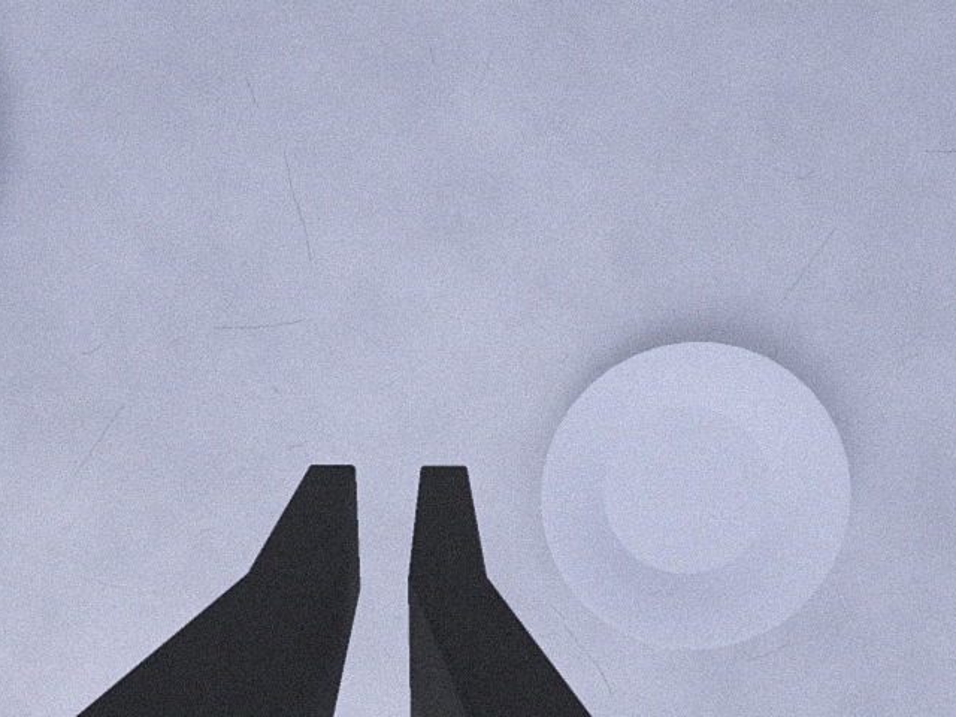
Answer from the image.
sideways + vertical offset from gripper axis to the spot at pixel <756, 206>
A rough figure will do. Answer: Right: 16cm and up: 0cm.
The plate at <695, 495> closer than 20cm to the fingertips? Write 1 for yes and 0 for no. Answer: 0
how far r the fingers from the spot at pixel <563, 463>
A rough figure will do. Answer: About 30cm.
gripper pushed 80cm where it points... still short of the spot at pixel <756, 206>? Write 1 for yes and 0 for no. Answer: 0
